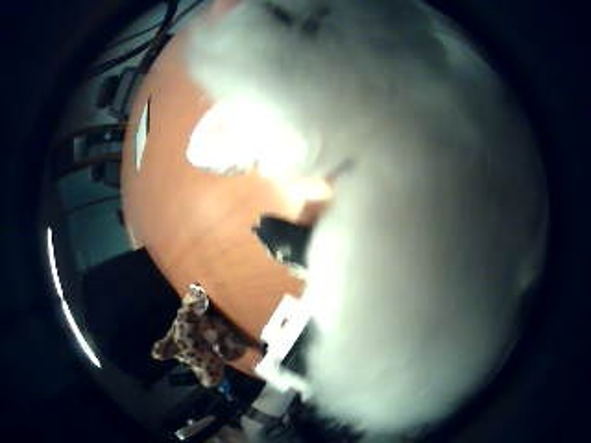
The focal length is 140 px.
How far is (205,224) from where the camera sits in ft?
0.35

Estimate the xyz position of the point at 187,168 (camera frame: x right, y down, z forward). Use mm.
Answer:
(-96, -45, 104)

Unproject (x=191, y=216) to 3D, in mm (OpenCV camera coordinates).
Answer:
(-98, -1, 116)

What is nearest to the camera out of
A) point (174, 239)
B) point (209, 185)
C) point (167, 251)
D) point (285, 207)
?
point (285, 207)

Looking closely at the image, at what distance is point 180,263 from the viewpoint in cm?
16.1

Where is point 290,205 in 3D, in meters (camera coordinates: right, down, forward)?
(-0.001, -0.006, 0.073)

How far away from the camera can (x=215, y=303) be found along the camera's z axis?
143 mm

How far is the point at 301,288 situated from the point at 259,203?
2.35 inches

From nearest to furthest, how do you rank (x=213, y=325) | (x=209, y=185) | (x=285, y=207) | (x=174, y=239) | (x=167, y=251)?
(x=285, y=207) → (x=209, y=185) → (x=213, y=325) → (x=174, y=239) → (x=167, y=251)

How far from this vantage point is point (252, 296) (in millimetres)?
106

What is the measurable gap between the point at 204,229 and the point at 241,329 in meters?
0.13

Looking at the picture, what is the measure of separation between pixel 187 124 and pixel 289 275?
15.9cm

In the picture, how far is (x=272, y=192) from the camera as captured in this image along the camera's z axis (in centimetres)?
7.5

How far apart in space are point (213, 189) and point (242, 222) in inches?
1.42

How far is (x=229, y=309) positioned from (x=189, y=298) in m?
0.06

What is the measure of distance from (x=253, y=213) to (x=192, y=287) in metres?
0.15

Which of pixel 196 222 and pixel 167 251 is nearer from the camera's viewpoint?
pixel 196 222

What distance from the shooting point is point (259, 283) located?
97 mm

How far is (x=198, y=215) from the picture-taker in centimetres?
10.9

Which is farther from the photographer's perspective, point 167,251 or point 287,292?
point 167,251

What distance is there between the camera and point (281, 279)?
0.288ft

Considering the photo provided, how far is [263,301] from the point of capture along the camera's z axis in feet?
0.33

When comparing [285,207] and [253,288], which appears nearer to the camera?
[285,207]
